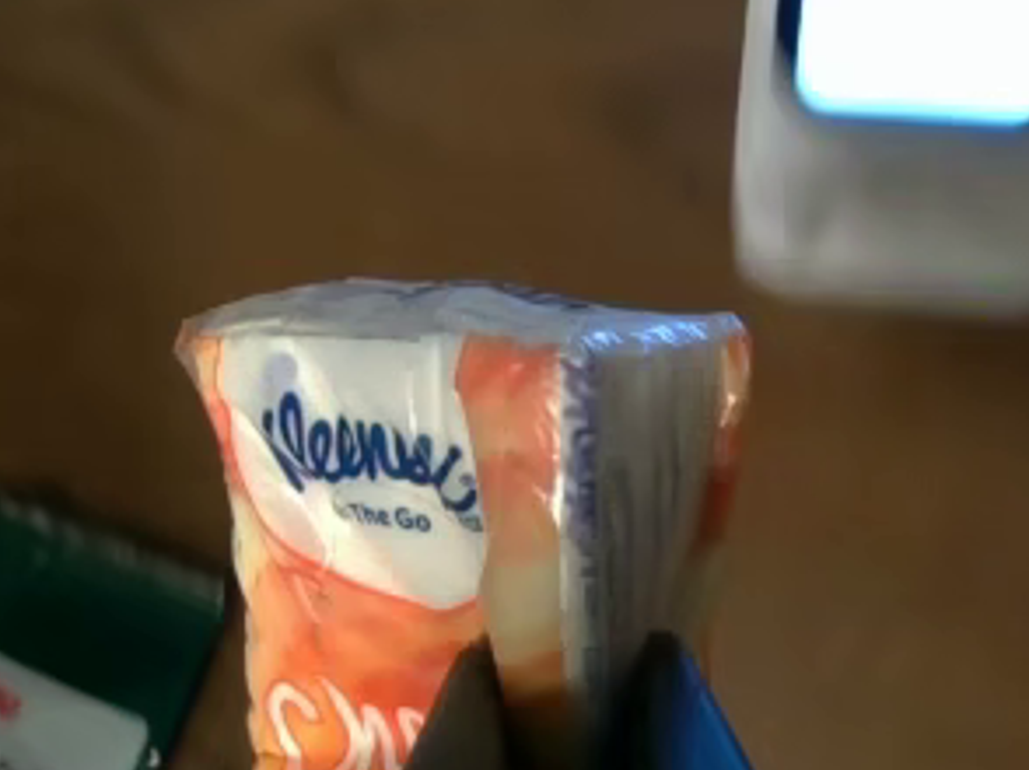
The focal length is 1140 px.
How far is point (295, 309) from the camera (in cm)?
10.4
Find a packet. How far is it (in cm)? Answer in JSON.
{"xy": [477, 432], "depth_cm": 8.7}
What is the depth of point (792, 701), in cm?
29.2
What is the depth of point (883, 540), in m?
0.298
